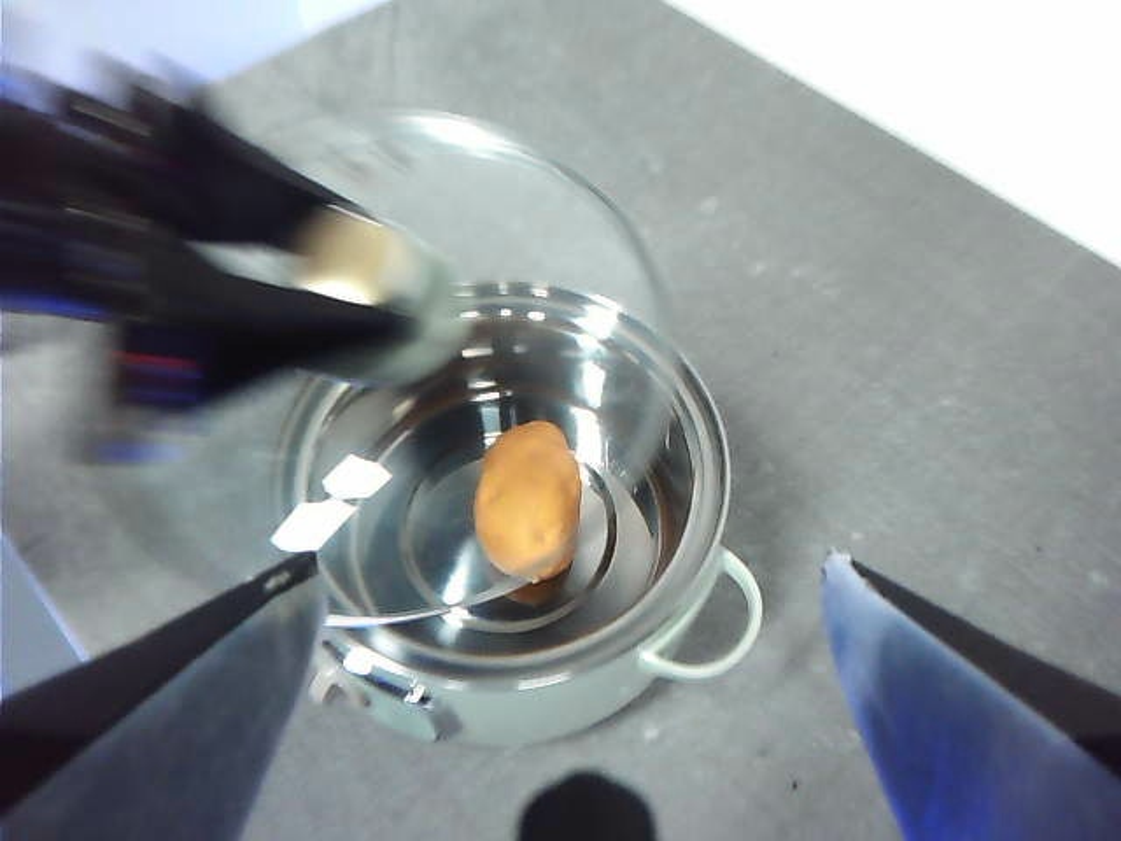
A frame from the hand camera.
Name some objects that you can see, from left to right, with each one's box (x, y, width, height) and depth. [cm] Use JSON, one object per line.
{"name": "stainless steel pot", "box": [280, 284, 482, 461], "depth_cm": 46.0}
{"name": "orange potato", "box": [473, 420, 109, 162], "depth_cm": 43.0}

